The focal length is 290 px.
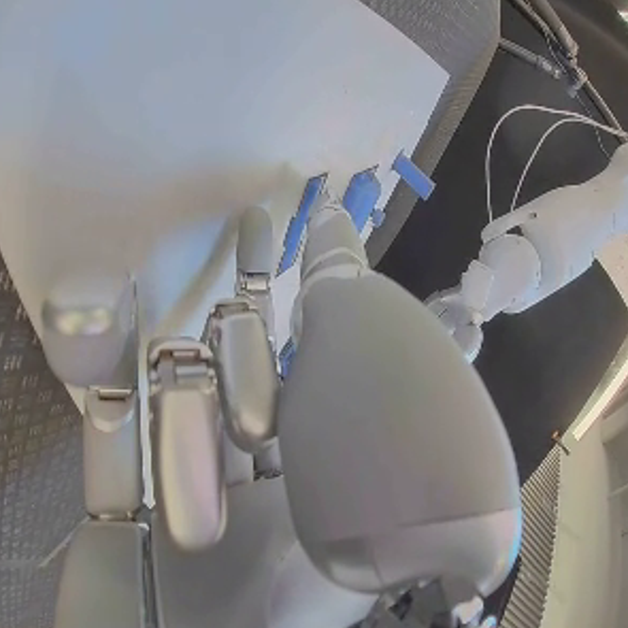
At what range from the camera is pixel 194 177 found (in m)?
0.085

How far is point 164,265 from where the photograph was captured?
0.096 meters

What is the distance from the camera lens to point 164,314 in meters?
0.112

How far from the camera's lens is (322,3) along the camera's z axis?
0.079 m

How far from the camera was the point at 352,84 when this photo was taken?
127 mm

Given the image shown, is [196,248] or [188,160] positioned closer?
[188,160]

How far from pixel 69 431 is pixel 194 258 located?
9.2 centimetres

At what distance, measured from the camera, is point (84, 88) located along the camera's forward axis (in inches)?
1.62

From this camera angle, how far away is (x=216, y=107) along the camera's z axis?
7.5 centimetres

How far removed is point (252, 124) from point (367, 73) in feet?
0.267

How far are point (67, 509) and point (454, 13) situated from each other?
0.422 m

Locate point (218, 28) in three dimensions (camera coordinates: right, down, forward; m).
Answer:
(-0.025, -0.060, 0.059)

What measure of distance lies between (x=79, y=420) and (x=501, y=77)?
2.899 ft

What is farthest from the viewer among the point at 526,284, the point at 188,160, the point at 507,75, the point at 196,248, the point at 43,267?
the point at 507,75

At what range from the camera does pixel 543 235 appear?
323mm

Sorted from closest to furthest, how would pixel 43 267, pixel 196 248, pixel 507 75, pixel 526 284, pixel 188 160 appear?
pixel 43 267, pixel 188 160, pixel 196 248, pixel 526 284, pixel 507 75

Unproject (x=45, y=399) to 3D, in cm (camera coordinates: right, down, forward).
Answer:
(-10.4, 2.8, 8.0)

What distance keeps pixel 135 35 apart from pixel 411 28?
0.571 feet

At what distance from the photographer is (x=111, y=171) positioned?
0.192 ft

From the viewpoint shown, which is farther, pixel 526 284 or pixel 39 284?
pixel 526 284

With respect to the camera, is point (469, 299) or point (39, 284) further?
point (469, 299)

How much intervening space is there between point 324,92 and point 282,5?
0.048 metres

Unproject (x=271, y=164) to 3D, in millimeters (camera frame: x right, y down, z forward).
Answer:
(-18, -51, 115)
